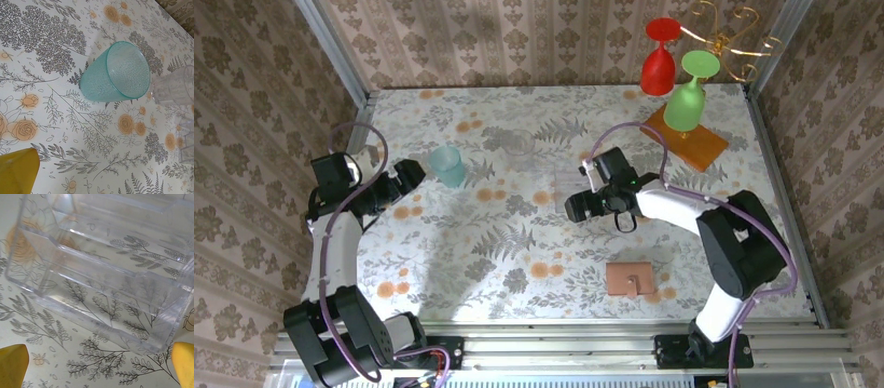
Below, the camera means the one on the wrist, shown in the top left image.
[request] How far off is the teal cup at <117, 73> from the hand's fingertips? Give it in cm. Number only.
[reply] 19.0
